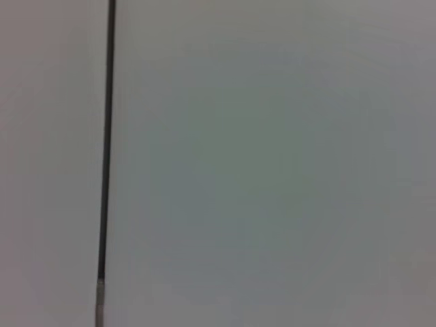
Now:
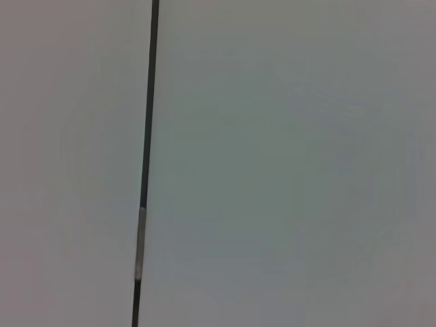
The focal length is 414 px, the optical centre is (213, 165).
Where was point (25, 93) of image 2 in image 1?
out of view
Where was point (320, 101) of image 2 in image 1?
[279, 166]
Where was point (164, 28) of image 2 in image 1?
[123, 100]
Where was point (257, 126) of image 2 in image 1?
[220, 194]
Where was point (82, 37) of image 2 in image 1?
[35, 113]
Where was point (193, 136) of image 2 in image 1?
[155, 208]
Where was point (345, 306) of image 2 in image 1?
out of view
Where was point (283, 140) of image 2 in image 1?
[245, 206]
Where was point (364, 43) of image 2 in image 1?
[318, 110]
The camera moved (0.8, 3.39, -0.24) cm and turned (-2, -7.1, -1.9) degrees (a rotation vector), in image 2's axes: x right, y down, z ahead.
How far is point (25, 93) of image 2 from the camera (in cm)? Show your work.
Match in image 1: out of view, so can't triangulate
Depth by eye ~ 23.7 cm
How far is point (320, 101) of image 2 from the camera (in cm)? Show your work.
Match in image 1: (279, 166)
Lens distortion: small
With the camera's turn undone = (279, 166) rotated by (2, 7.1, 1.9) degrees = (333, 154)
Disparity in y = 154 - 101 = 53 px
Pixels from centre = 154 - 165 = -11 px
Depth = (focal length * move down - pixels from centre * move ahead) / disparity = (414 * 3.39 - (-11) * (-0.24)) / 53 = (1403.46 - 2.64) / 53 = 1400.82 / 53 = 26.4 cm
